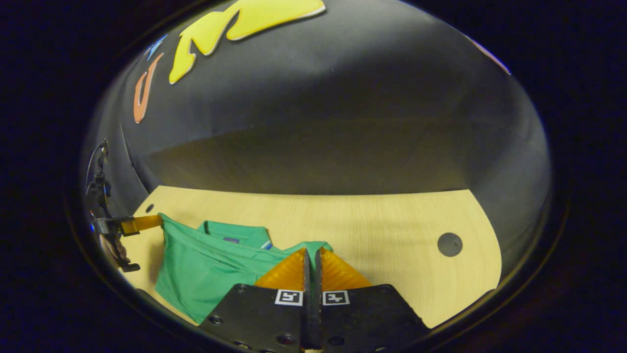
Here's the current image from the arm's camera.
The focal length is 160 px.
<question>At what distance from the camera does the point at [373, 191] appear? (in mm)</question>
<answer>283 mm</answer>
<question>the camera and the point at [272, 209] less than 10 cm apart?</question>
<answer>No</answer>
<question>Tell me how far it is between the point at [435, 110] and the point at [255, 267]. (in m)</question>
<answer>0.340 m</answer>
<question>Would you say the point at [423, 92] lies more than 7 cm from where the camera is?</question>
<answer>Yes</answer>
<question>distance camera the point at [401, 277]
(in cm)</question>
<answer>14.6 cm</answer>
